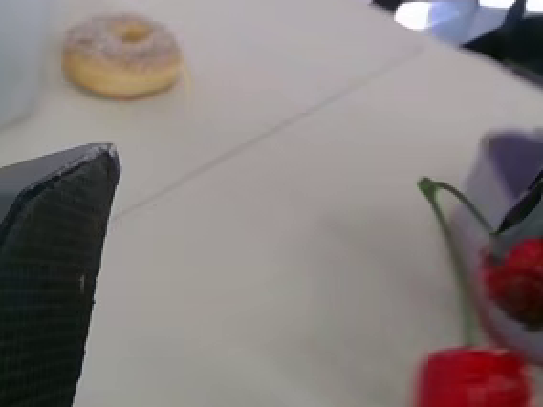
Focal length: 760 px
1. distance from pixel (134, 90) to pixel (350, 18), in m? No need to be exact. Tell me briefly.
0.32 m or so.
2. Compared to pixel (134, 90), how much farther from the lens is pixel (331, 88), in m? No need to be exact. Tell me briefly.
Just about 0.10 m.
3. What distance is pixel (287, 358) from the camera at, in m? No need to be exact. Tell me briefly.
0.37 m, roughly.
4. Give me the range from the camera to pixel (350, 18). [m] No need to be exact. Tell me briefly.
It's roughly 0.77 m from the lens.
